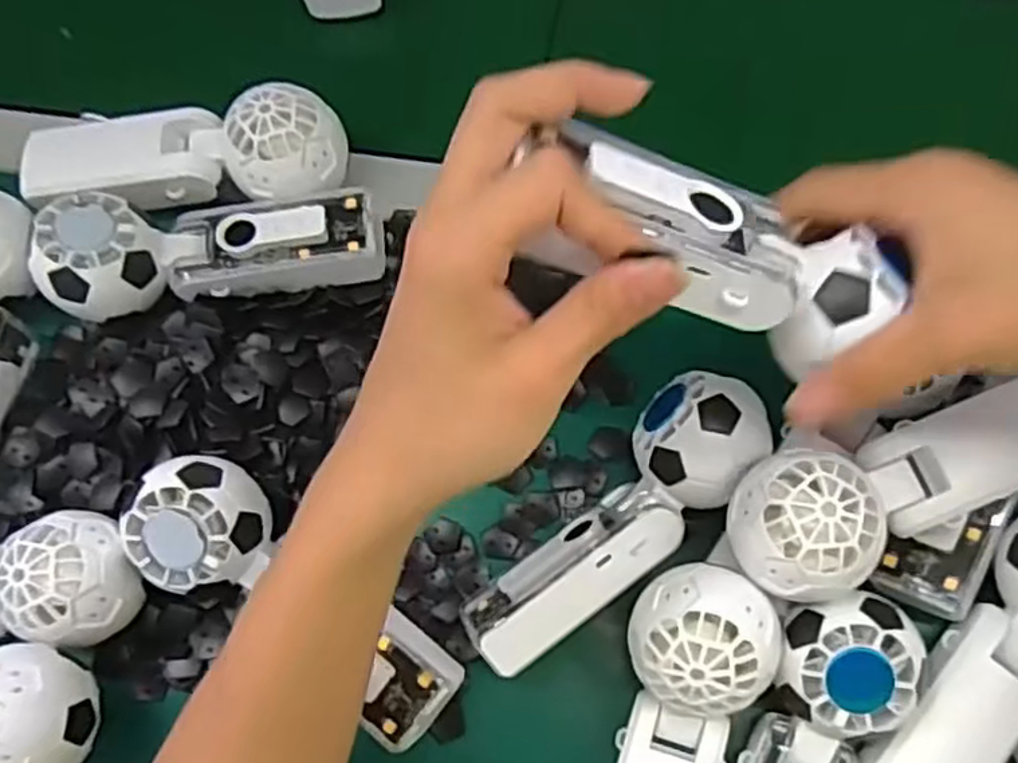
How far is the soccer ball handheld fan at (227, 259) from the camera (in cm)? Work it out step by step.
Edges: (28, 257), (385, 255)
Physical size ≈ 18.2 cm
Size in pixels = √((385 - 28)² + (257 - 255)²) = 357 px
Focal length ≈ 840 px
Distance from the camera = focal length · physical size / size in pixels = 840 · 18.2 / 357 = 42.8 cm
